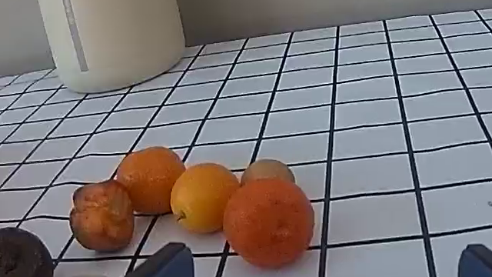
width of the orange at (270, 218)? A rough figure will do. Roughly 4 cm.
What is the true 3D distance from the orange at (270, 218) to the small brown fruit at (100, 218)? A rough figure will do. Roughly 9 cm.
